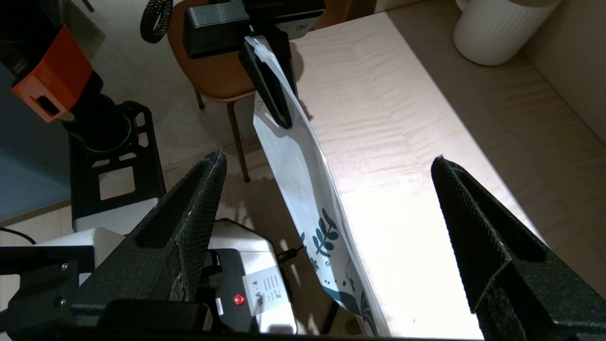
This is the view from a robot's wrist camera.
Depth comparison between the spot at (394, 302) and the spot at (224, 88): which is farther? Reply in plain English.
I'd go with the spot at (224, 88).
Depth comparison between the spot at (567, 25) and the spot at (20, 160): which is farther? Reply in plain English.
I'd go with the spot at (20, 160).
Depth comparison between the spot at (378, 230) and the spot at (292, 131): which is farther? Reply in plain English.
I'd go with the spot at (378, 230).
Tell me how far into the scene the spot at (401, 110) sits, measured from the camera. Reply in plain English.
About 399 mm.
For the log: distance between the spot at (378, 230) and the spot at (567, 25)? Reply in plain English.
It comes to 350 mm.
Could you work out the distance between the spot at (20, 160) and the spot at (394, 302)? Reply in plain English.
The distance is about 1119 mm.
